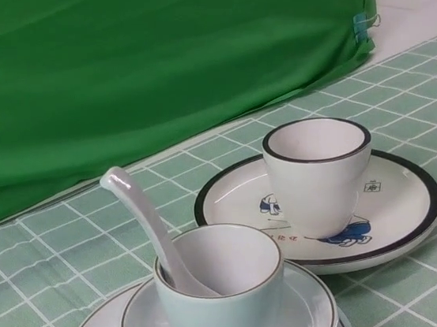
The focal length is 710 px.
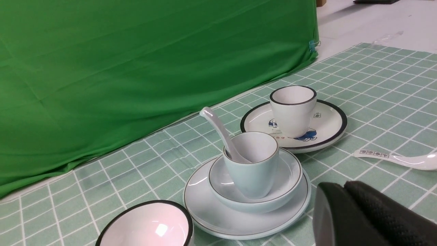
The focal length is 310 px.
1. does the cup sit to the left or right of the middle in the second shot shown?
Right.
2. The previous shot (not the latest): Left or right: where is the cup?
Right.
